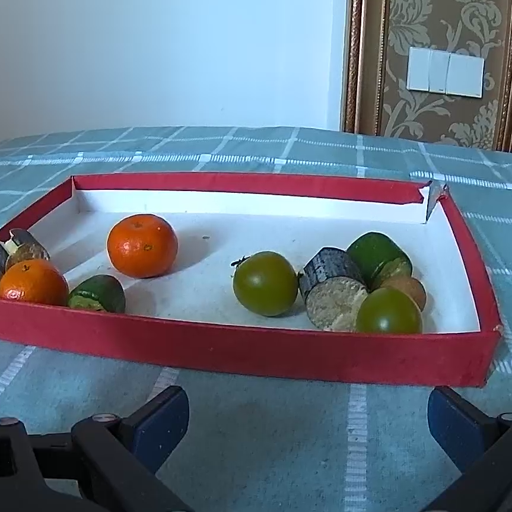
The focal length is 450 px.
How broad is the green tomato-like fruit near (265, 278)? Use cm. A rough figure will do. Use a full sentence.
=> Edge to edge, the green tomato-like fruit near (265, 278) spans 3 cm.
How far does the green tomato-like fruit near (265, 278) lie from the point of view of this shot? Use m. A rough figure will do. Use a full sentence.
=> From the viewpoint of this photo, the green tomato-like fruit near (265, 278) is 0.23 m away.
